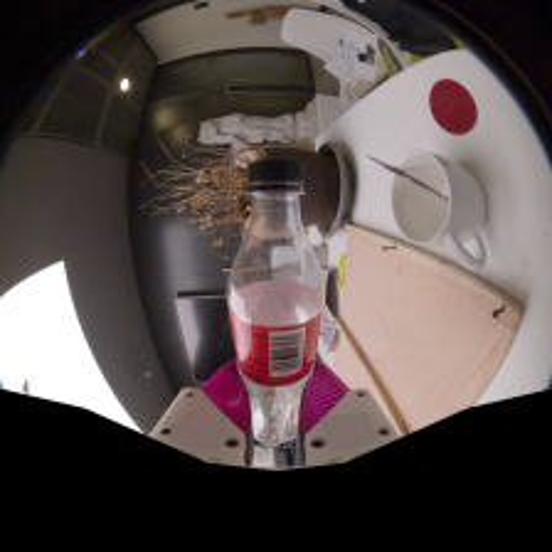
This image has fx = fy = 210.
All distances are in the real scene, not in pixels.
Between the point at (304, 131) and the point at (186, 292), the distance is 2.40 m.
Between the point at (289, 151) and the point at (439, 183), the distance is 0.38 m.
Between the point at (415, 385) and the point at (232, 255), the distance is 2.52 m.
In camera coordinates, the point at (232, 255) has a depth of 2.61 m.
